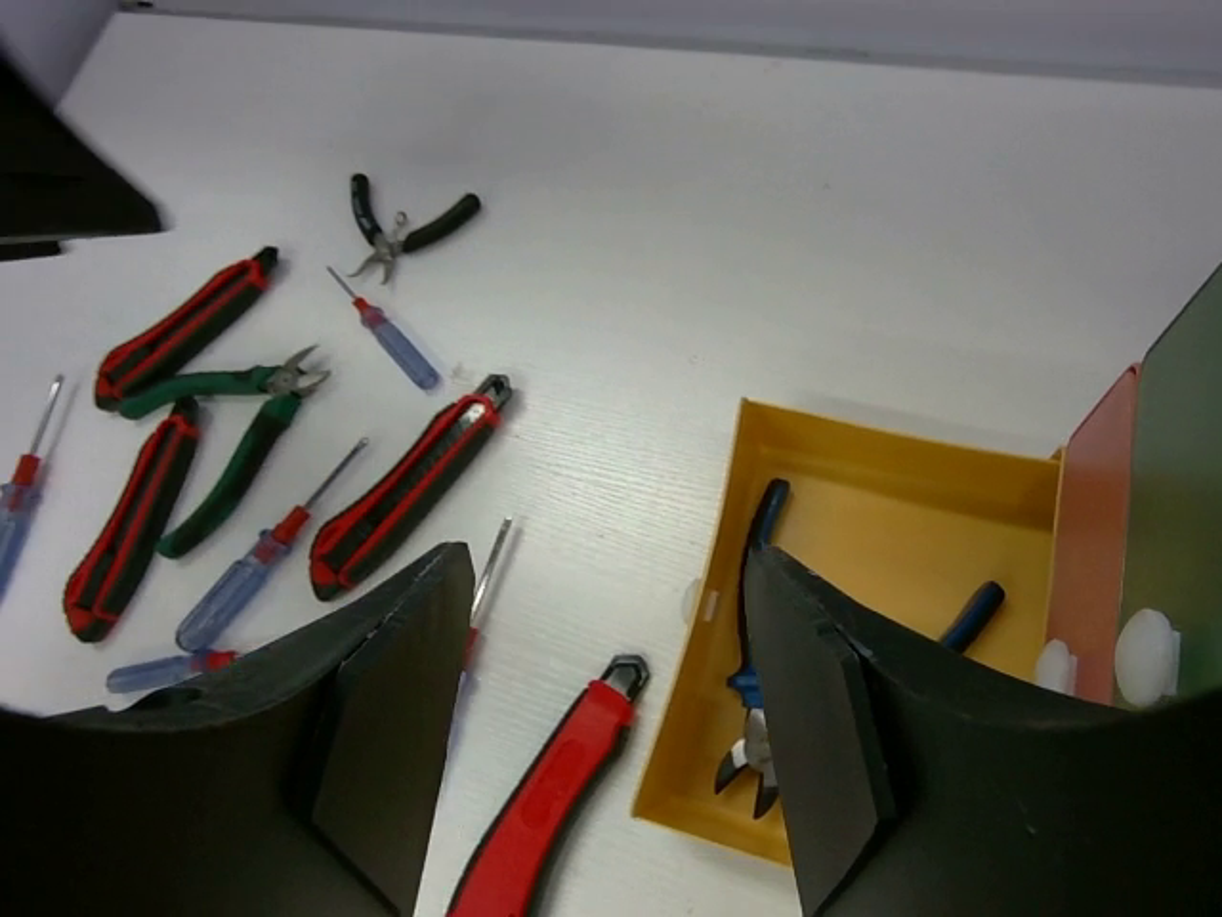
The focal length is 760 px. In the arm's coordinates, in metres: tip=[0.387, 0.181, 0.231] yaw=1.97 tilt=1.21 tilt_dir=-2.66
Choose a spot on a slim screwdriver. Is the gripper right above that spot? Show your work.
Slim screwdriver: at (231, 593)
Where the gripper would land: (721, 658)
Offset right in the picture ≈ -0.276 m
Offset up in the picture ≈ 0.041 m
Picture right, in the arm's axes = (cos(yaw), sin(yaw)) = (cos(1.97), sin(1.97)) = (-0.389, 0.921)
Picture up, in the arm's axes = (-sin(yaw), cos(yaw)) = (-0.921, -0.389)
Move = offset right × picture right + offset up × picture up = -0.276 × (-0.389, 0.921) + 0.041 × (-0.921, -0.389) = (0.070, -0.270) m
New position = tip + move = (0.387, 0.181) + (0.070, -0.270) = (0.457, -0.089) m
Length of the move = √(0.070² + (-0.270)²) = 0.279 m
Lined up (within 0.02 m)? 0.279 ≥ 0.02, so no
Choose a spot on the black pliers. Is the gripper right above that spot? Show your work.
Black pliers: at (401, 243)
Where the gripper would land: (721, 658)
Offset right in the picture ≈ -0.193 m
Offset up in the picture ≈ 0.266 m
Picture right, in the arm's axes = (cos(yaw), sin(yaw)) = (cos(1.97), sin(1.97)) = (-0.389, 0.921)
Picture up, in the arm's axes = (-sin(yaw), cos(yaw)) = (-0.921, -0.389)
Move = offset right × picture right + offset up × picture up = -0.193 × (-0.389, 0.921) + 0.266 × (-0.921, -0.389) = (-0.170, -0.281) m
New position = tip + move = (0.387, 0.181) + (-0.170, -0.281) = (0.217, -0.100) m
Length of the move = √((-0.170)² + (-0.281)²) = 0.328 m
Lined up (within 0.02 m)? 0.328 ≥ 0.02, so no
